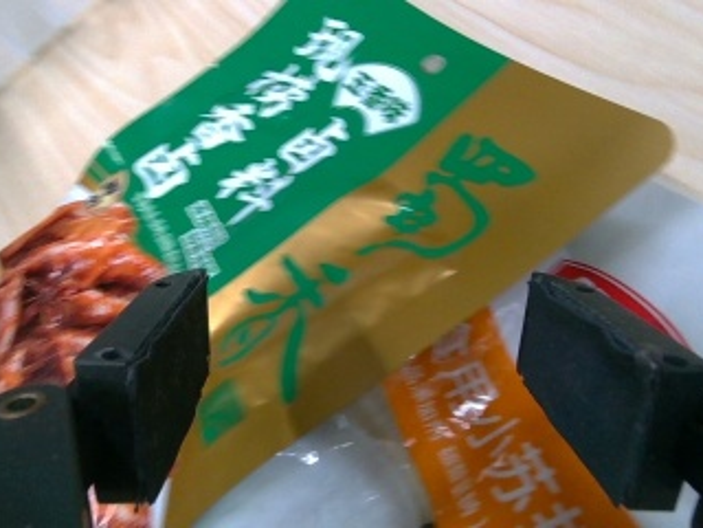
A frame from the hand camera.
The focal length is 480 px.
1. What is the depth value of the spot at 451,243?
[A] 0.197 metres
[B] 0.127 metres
B
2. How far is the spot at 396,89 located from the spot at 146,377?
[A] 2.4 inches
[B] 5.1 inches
B
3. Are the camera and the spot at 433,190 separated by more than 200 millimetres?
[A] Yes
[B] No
B
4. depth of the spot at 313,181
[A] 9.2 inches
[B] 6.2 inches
B
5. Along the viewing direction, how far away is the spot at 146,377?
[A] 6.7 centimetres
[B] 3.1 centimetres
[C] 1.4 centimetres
A
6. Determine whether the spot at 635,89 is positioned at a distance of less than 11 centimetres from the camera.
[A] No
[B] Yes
A
